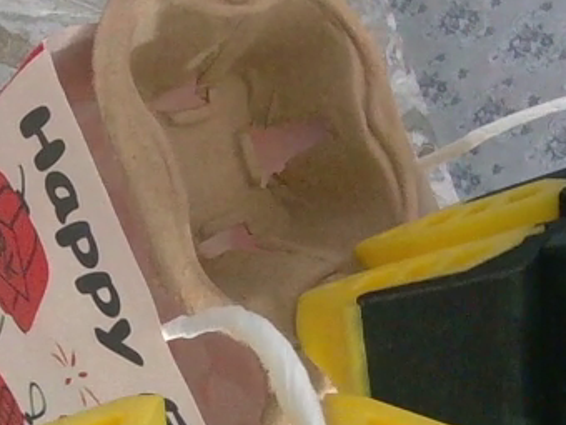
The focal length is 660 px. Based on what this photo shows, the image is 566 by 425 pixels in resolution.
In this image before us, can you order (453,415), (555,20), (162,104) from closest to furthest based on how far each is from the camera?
1. (453,415)
2. (162,104)
3. (555,20)

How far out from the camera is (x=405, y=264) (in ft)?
0.506

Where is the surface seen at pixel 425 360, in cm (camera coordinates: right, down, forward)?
(2.8, 2.9, 13.2)

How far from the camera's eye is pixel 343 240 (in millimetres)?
207

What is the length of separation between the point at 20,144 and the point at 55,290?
0.141 feet

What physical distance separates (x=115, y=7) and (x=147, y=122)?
2.9 cm

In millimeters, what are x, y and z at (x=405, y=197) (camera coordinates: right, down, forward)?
(39, -5, 212)

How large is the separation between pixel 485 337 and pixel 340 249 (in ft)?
0.270

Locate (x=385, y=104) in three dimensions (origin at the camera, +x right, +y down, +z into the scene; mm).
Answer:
(33, -35, 211)

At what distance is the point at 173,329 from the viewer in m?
0.153

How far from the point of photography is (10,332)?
21.5 centimetres

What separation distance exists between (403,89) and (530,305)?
1.983ft

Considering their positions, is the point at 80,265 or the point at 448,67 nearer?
the point at 80,265

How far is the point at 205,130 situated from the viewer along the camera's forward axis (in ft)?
0.695

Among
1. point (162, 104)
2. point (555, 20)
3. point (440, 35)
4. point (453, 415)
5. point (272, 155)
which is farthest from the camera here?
point (440, 35)

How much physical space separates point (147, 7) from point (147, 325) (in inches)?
3.08

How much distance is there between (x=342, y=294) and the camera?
0.152 meters

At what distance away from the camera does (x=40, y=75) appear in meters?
0.155

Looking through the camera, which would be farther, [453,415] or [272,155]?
[272,155]

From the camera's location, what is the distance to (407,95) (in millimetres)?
701

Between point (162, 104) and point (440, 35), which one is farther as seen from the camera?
point (440, 35)

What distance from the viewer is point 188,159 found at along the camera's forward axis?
0.677 feet

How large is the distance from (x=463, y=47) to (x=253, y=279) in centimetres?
64.4
